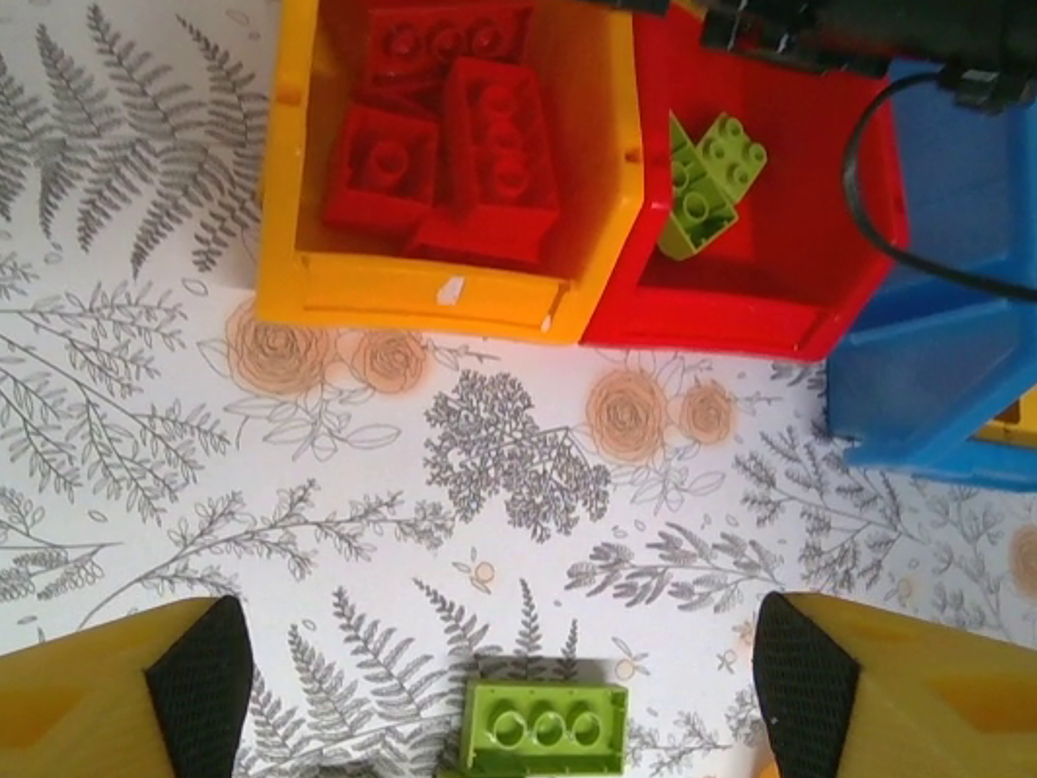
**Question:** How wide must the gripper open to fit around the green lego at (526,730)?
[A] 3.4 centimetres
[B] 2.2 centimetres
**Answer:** [A]

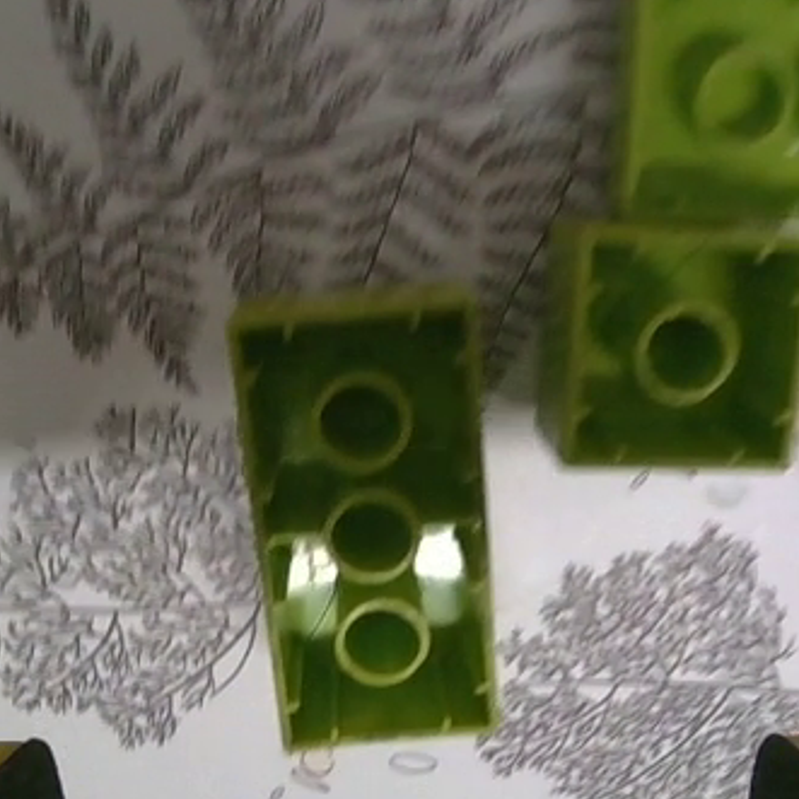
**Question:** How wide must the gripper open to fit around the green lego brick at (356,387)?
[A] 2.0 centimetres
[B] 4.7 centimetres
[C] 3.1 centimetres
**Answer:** [C]

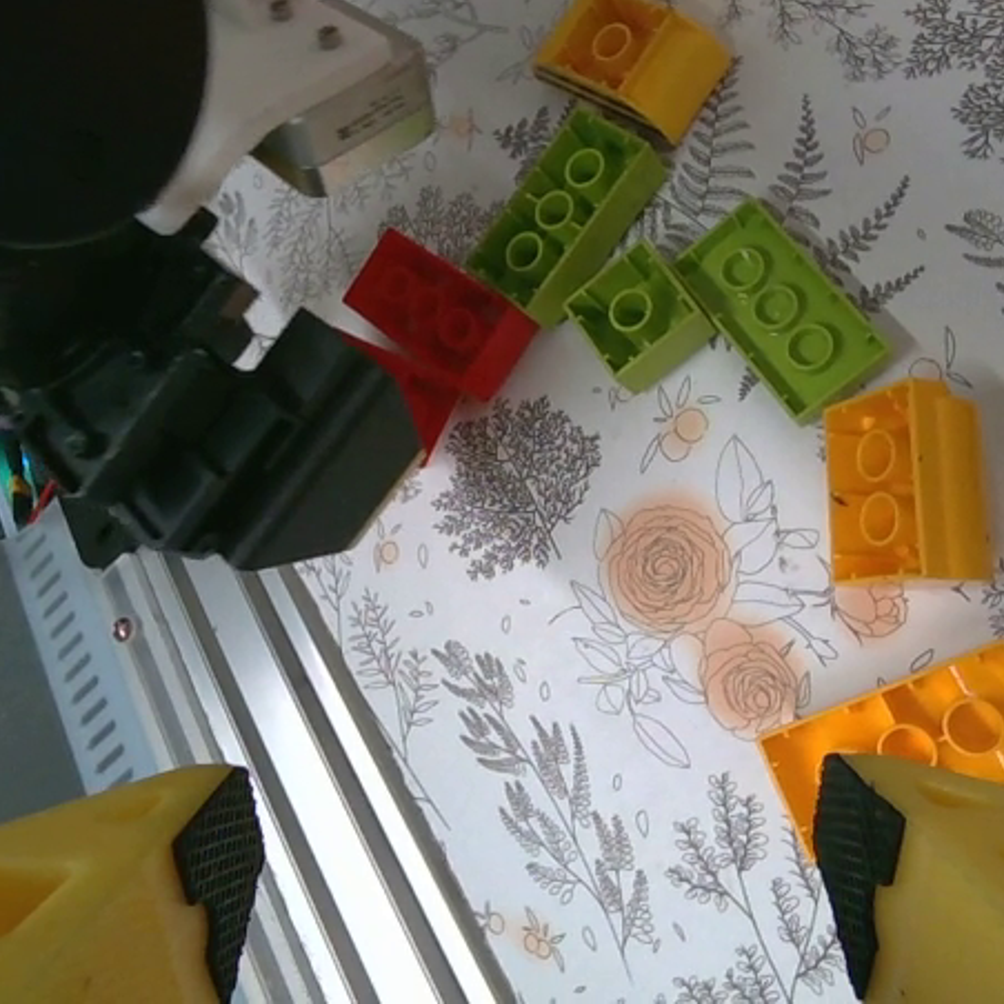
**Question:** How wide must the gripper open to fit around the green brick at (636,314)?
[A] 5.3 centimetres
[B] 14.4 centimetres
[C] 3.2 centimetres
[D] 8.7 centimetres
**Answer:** [C]

